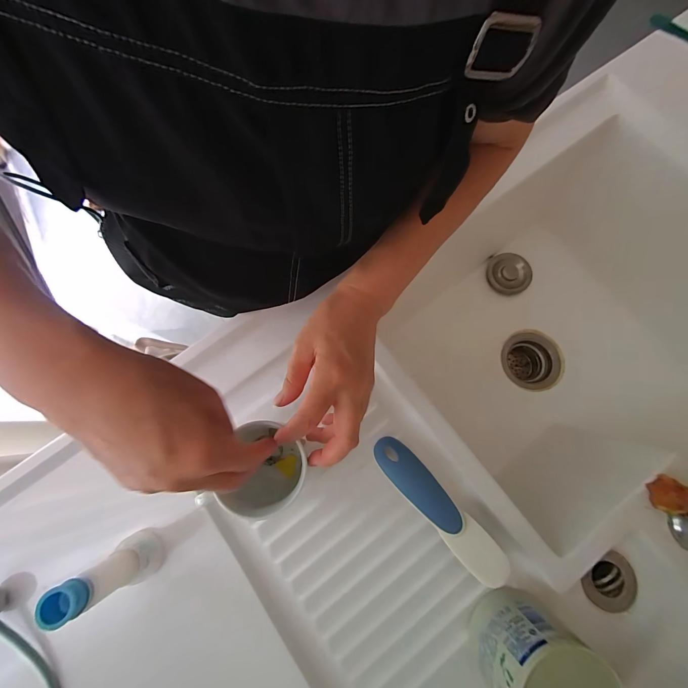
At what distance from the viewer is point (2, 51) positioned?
5.43 inches

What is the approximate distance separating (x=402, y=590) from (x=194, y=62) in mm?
448

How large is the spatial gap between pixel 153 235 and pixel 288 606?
1.291ft

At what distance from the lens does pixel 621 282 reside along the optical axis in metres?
0.564

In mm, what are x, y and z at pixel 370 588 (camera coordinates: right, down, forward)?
(28, 259, 328)

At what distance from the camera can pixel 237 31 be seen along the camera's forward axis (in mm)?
132

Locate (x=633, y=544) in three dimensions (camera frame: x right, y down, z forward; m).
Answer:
(0.313, 0.216, 0.335)

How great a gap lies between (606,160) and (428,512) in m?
0.661

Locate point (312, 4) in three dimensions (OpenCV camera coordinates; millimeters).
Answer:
(-13, -140, 128)

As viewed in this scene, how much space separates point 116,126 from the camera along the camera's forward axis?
16.5cm

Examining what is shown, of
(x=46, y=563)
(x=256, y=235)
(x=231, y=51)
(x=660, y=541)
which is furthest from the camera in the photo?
(x=46, y=563)

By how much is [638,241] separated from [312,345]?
2.061ft

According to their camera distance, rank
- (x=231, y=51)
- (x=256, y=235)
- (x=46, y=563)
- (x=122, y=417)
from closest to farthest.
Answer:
1. (x=231, y=51)
2. (x=122, y=417)
3. (x=256, y=235)
4. (x=46, y=563)

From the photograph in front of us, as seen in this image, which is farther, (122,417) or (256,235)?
(256,235)

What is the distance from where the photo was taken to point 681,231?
0.483 meters

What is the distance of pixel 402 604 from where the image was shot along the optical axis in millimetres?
323

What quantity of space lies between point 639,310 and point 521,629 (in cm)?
55.0

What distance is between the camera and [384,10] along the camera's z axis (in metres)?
0.135

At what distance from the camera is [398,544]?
13.04 inches

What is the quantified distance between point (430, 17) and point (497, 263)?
1.747ft

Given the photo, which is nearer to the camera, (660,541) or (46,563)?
(660,541)

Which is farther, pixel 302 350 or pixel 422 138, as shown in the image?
pixel 302 350

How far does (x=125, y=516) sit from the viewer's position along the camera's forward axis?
0.621 meters
